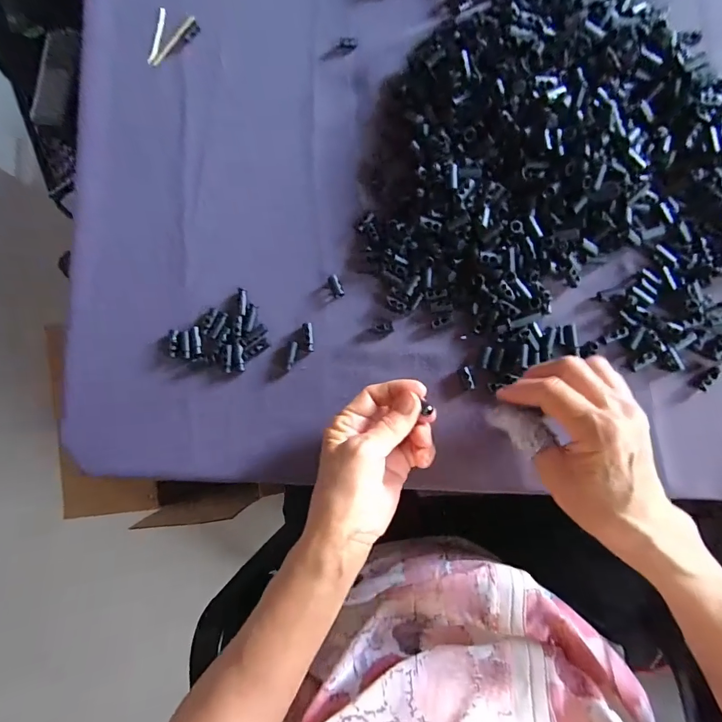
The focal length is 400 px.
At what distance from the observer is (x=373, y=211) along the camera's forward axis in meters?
0.341

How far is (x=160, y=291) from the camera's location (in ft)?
1.201

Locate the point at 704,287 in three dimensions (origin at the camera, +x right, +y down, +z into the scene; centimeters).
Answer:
(25.5, -5.4, 29.7)

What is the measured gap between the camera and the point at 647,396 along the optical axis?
0.990ft

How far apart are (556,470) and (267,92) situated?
39.7 cm

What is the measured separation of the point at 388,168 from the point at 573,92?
14.3cm

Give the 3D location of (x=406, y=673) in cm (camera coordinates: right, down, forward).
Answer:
(3.1, 21.0, 26.3)

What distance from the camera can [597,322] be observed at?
310mm

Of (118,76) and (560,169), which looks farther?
(118,76)

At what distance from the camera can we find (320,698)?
0.280 metres

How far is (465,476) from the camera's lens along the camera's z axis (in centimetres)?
31.8

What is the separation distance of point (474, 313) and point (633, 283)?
12.3 cm

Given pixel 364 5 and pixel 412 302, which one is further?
pixel 364 5

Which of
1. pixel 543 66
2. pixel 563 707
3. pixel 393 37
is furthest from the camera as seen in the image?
pixel 393 37

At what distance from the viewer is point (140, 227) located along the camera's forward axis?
0.372 m

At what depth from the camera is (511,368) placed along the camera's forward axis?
0.309 m

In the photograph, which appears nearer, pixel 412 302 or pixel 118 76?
pixel 412 302

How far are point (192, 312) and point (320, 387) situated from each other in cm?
13.6

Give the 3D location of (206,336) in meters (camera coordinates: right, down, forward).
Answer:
(-0.135, -0.020, 0.354)

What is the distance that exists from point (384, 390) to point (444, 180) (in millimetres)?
169

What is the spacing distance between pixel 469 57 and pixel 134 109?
0.304 meters

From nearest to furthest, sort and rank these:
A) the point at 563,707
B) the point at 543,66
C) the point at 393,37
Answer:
the point at 563,707 < the point at 543,66 < the point at 393,37

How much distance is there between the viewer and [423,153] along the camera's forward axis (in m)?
0.322
